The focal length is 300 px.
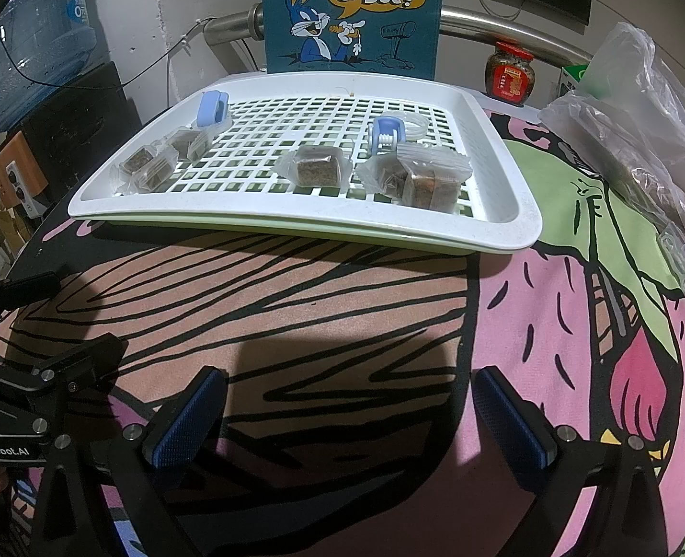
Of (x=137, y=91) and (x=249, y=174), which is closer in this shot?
(x=249, y=174)

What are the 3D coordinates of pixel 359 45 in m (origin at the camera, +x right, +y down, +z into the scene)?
(0.022, -0.338, 0.329)

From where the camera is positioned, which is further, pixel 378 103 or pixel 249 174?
pixel 378 103

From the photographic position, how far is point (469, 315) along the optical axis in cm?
13.0

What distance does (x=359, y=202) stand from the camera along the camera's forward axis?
0.121 meters

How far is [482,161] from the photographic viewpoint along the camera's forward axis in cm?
17.9

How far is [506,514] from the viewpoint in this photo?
7.3 centimetres

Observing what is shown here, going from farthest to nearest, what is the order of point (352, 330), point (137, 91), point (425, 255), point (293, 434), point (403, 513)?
point (137, 91), point (425, 255), point (352, 330), point (293, 434), point (403, 513)

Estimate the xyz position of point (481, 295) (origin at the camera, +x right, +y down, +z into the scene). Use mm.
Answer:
(70, 8, 137)

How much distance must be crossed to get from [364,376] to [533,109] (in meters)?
0.519

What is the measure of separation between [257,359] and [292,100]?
0.279m

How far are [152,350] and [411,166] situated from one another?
15.7cm

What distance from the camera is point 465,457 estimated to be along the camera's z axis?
91 mm

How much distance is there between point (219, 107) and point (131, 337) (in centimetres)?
21.5

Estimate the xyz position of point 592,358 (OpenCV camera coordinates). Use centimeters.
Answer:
(13.2, 4.2, 10.9)

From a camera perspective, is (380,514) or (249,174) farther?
(249,174)

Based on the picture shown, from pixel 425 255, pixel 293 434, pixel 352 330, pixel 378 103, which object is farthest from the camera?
pixel 378 103

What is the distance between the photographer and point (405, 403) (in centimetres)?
10.7

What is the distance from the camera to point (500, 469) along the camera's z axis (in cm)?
8.6

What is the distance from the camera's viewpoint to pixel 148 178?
0.538ft

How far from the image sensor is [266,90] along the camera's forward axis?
0.952 feet

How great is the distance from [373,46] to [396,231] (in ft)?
1.243

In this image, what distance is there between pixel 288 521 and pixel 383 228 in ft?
0.392
